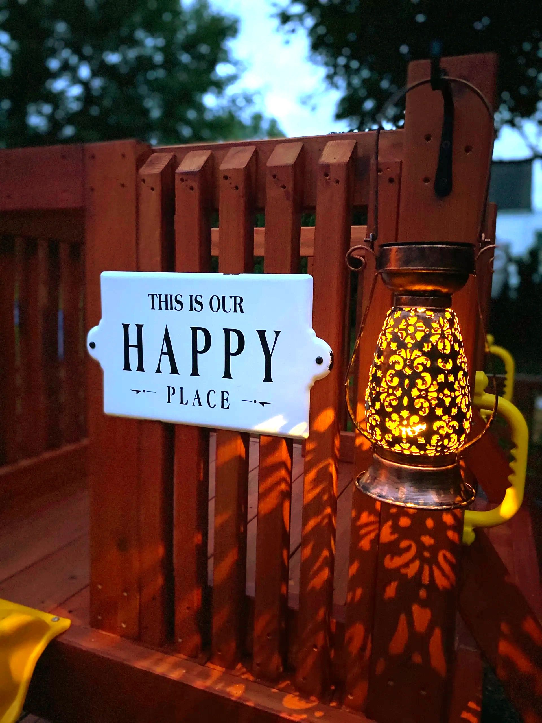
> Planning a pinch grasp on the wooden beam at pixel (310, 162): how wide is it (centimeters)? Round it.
8
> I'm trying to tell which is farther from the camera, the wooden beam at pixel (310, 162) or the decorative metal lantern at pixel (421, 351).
wooden beam
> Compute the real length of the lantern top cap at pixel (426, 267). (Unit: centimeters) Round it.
9
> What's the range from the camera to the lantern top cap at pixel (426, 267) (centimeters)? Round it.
70
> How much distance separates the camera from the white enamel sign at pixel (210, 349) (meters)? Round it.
0.91
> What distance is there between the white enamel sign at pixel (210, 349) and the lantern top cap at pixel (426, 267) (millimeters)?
308
